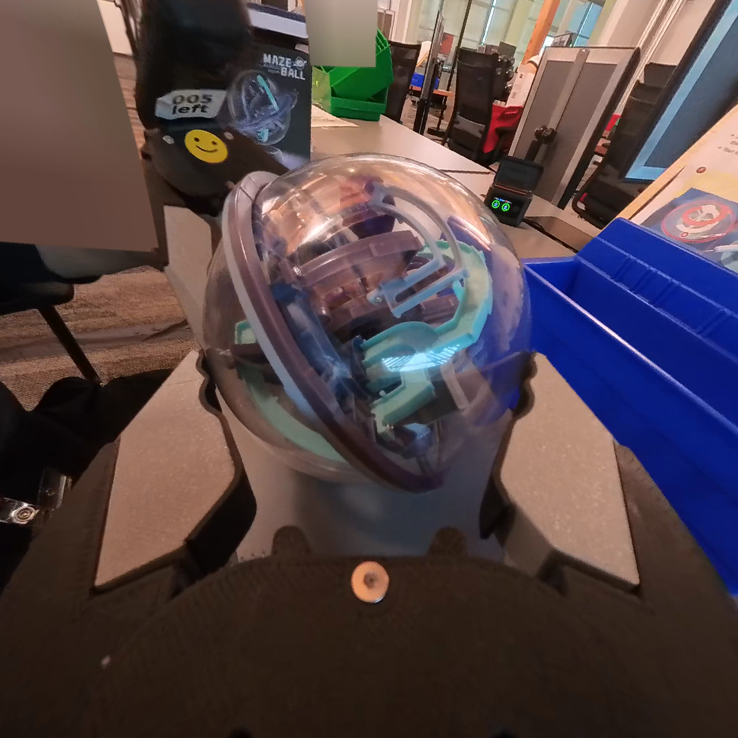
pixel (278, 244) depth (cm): 11
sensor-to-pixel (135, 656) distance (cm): 4
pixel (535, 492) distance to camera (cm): 7
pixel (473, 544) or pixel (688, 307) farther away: pixel (688, 307)
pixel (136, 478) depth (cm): 7
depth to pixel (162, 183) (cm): 19
